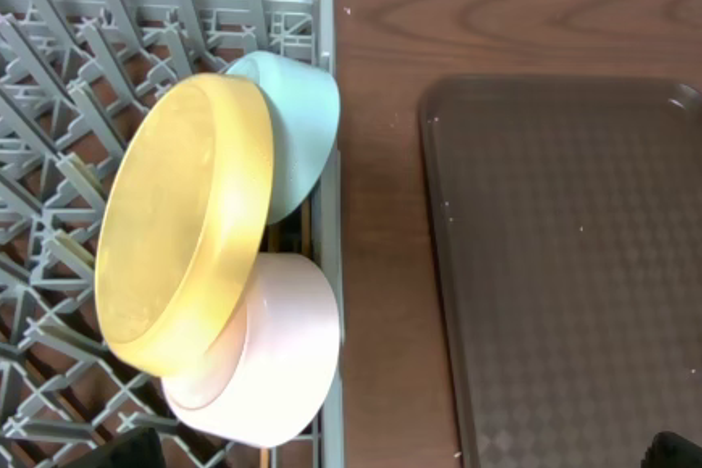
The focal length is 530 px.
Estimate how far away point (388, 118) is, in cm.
46.9
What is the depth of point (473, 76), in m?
0.481
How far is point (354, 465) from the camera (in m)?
0.369
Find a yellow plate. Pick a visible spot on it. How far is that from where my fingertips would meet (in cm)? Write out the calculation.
Where the fingertips would meet: pixel (400, 457), depth ≈ 9.5 cm
Yellow plate: pixel (188, 200), depth ≈ 26.2 cm
Ahead = object depth - fingertip depth = 26.2 - 9.5 = 16.7 cm
Right of the fingertips ≈ -10.8 cm
Down from the fingertips ≈ -6.9 cm
Distance = √(ahead² + right² + down²) = √(16.7² + (-10.8)² + (-6.9)²) = 21.1 cm
